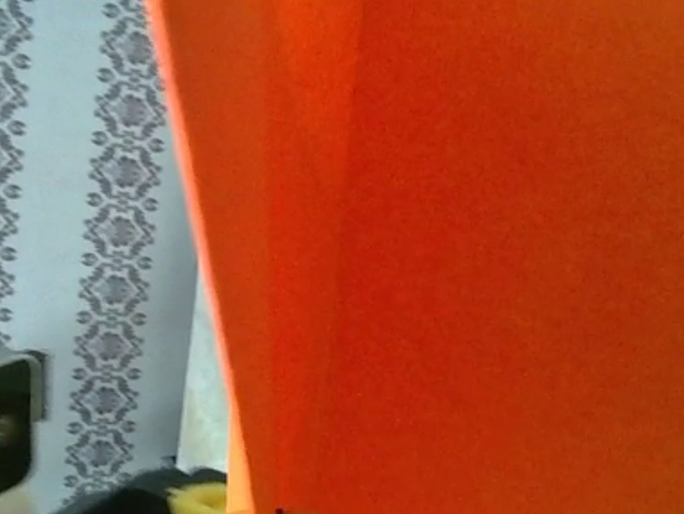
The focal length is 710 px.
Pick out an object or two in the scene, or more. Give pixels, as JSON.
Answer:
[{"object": "paper", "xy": [559, 203]}]

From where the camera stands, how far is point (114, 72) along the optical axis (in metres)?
0.66

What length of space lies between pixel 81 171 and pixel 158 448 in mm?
305

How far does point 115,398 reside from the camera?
714 millimetres

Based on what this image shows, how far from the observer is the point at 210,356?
63.0 centimetres

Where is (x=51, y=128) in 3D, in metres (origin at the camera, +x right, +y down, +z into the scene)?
(-0.274, -0.121, 0.646)

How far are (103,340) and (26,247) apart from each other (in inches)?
4.78

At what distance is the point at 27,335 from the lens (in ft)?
2.18

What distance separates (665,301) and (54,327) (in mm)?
655

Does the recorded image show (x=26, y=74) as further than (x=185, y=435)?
No

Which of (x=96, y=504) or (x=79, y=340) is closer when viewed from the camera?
(x=96, y=504)

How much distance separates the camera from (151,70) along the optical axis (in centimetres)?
68.0

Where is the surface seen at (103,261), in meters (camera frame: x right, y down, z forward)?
(-0.238, 0.004, 0.686)

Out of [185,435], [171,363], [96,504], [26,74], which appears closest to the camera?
[96,504]

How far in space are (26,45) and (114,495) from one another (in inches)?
20.92

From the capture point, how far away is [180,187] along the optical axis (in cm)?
71.1

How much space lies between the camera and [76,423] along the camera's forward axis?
70.0 cm

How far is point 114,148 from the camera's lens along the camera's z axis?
0.68 metres
